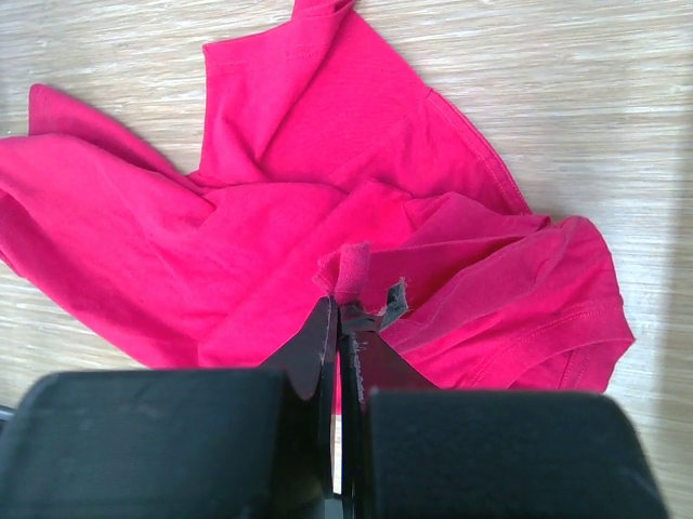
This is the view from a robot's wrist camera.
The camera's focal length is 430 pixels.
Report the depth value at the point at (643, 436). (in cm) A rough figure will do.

27 centimetres

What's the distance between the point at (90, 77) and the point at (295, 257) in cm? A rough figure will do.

27 centimetres

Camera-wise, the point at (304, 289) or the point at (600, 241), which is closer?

the point at (600, 241)

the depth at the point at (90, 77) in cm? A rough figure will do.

38 centimetres

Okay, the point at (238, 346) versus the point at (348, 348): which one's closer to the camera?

the point at (348, 348)

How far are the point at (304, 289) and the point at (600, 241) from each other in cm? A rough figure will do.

20 centimetres

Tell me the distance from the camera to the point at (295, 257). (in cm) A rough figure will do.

32 centimetres

